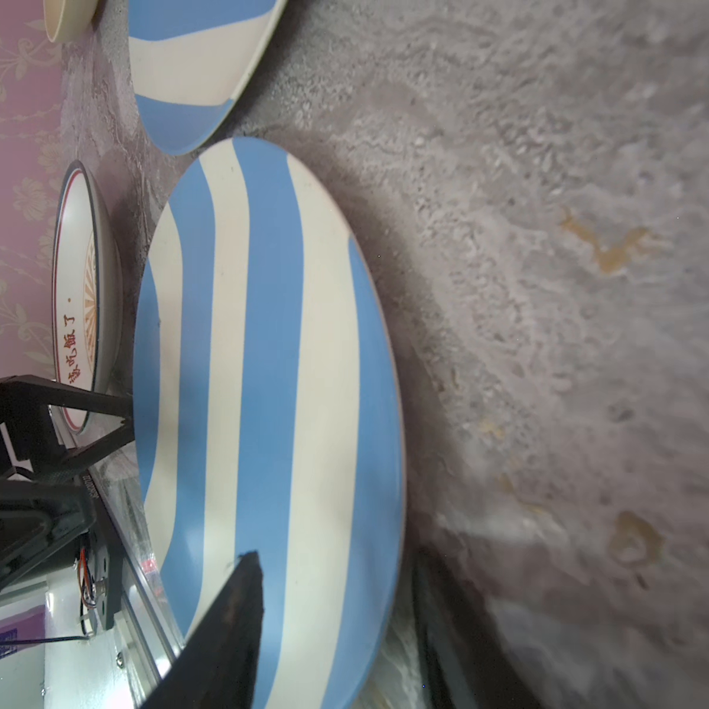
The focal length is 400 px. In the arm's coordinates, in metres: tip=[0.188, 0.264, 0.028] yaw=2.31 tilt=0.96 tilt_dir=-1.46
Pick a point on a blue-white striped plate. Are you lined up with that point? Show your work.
Blue-white striped plate: pixel (264, 377)
Going straight down, the gripper lands at: (359, 560)
Error right in the picture ~ -0.044 m
Error up in the picture ~ 0.042 m
Picture right, in the arm's axes = (cos(yaw), sin(yaw)) = (cos(2.31), sin(2.31)) = (-0.674, 0.739)
Picture up, in the arm's axes = (-sin(yaw), cos(yaw)) = (-0.739, -0.674)
Move = error right * picture right + error up * picture up = -0.044 * (-0.674, 0.739) + 0.042 * (-0.739, -0.674) = (-0.001, -0.061) m
New position = tip + move = (0.188, 0.264) + (-0.001, -0.061) = (0.187, 0.203) m
Distance to move = sqrt((-0.001)**2 + (-0.061)**2) = 0.061 m
Lined up (within 0.02 m)? 0.061 >= 0.02, so no
